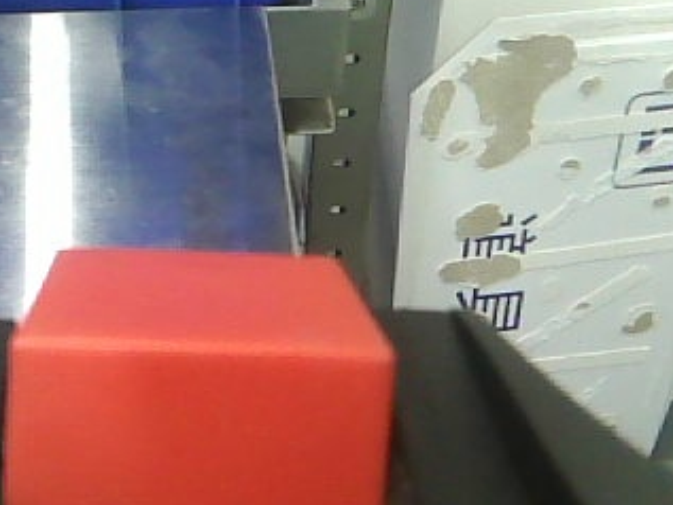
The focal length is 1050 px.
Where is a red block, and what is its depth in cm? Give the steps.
Location: (198, 372)
Opposite edges: (5, 446), (391, 446)
Size in pixels = 391 - 5 = 386 px
Real size ≈ 3.2 cm
Depth = focal length × real size / size in pixels = 1050 × 3.2 / 386 = 8.7 cm
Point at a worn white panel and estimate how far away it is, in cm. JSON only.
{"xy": [591, 200], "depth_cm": 93.7}
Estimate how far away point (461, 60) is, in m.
0.837
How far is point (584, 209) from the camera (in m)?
0.942
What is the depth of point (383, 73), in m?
0.774
